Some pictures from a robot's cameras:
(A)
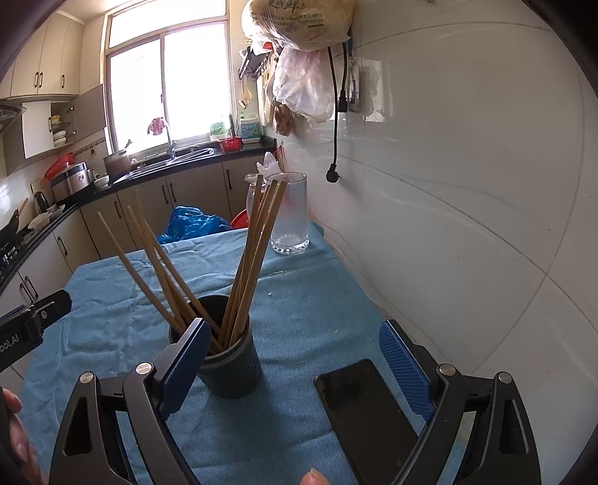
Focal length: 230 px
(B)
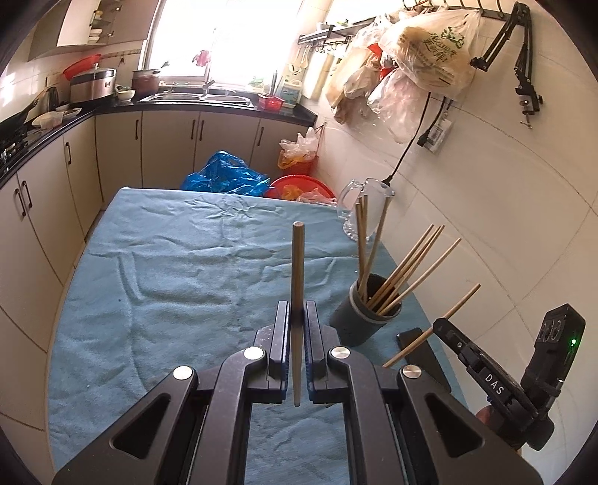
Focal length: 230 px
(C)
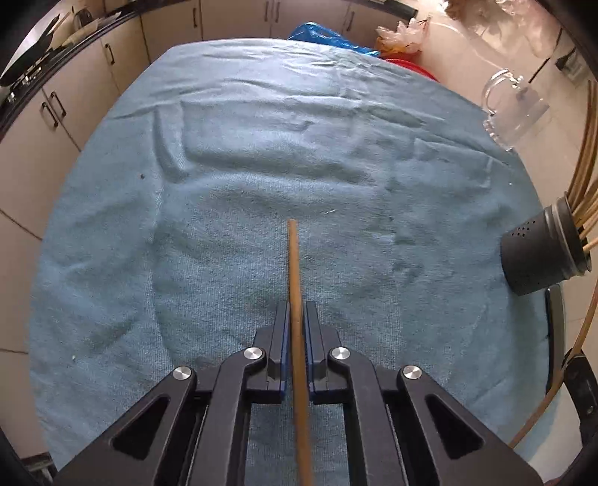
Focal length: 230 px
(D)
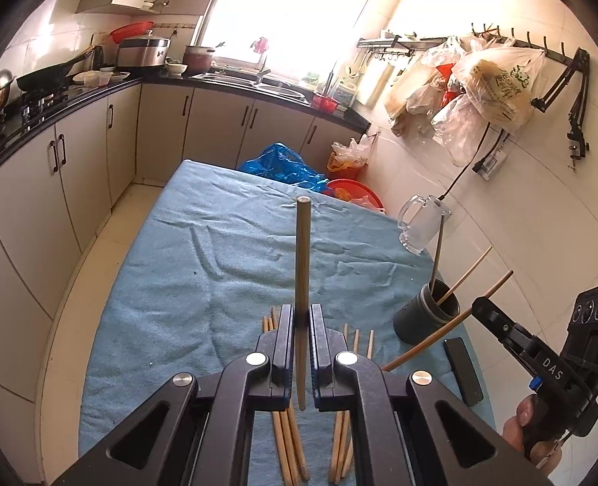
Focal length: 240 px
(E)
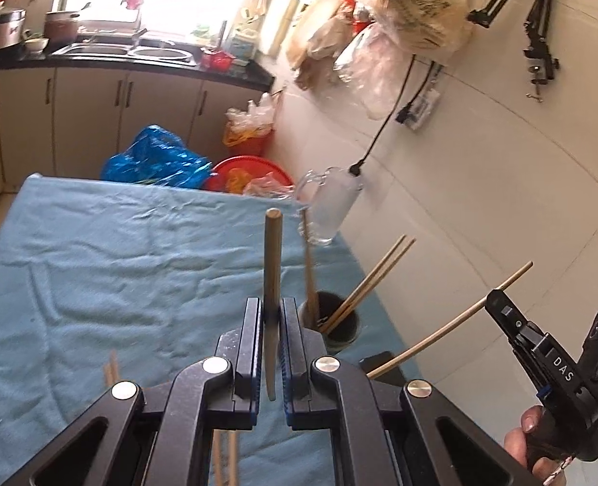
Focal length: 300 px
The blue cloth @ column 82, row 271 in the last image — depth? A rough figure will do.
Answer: Approx. 13 inches.
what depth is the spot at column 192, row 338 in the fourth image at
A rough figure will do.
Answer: Approx. 10 inches.
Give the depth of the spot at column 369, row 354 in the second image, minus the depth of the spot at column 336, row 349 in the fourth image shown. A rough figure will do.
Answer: 10 inches.
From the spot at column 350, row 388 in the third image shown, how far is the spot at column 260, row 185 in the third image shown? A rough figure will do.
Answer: Approx. 5 inches.
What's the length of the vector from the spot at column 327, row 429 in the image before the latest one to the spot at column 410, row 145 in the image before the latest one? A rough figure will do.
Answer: Approx. 44 inches.
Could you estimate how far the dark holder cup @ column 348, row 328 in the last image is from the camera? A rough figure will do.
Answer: Approx. 15 inches.
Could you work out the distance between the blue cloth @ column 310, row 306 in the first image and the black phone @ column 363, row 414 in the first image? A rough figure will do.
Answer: Approx. 7 inches.
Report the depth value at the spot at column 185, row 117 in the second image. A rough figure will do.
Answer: Approx. 42 inches.
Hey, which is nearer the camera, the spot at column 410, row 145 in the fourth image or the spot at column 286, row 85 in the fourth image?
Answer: The spot at column 410, row 145 in the fourth image.
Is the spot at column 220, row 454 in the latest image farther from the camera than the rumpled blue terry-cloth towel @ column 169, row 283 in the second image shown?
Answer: No.
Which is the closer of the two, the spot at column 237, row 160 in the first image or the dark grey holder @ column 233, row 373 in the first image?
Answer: The dark grey holder @ column 233, row 373 in the first image.
